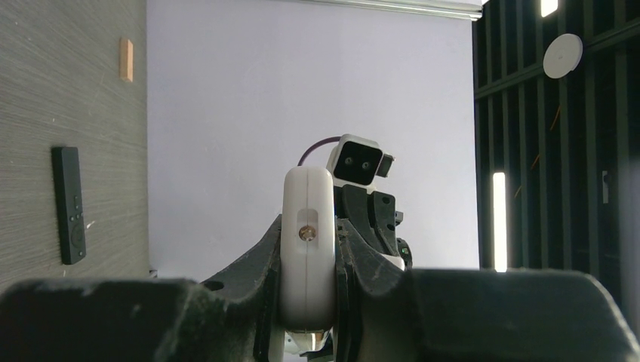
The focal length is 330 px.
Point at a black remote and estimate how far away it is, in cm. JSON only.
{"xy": [65, 158], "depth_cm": 40.1}
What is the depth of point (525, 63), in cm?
223.0
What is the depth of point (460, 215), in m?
0.977
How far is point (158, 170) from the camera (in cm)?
80.1
